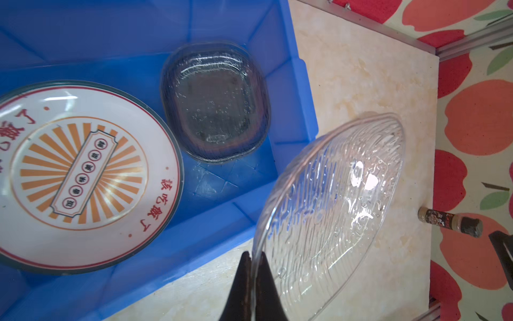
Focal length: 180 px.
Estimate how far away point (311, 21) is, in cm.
34.0
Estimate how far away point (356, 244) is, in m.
0.173
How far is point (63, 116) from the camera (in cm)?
18.3
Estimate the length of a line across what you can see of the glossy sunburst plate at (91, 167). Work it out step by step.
Real span: about 18.3 cm
Edge pixels: (91, 82), (91, 270)
Span in pixels = 270 - 82 = 188 px
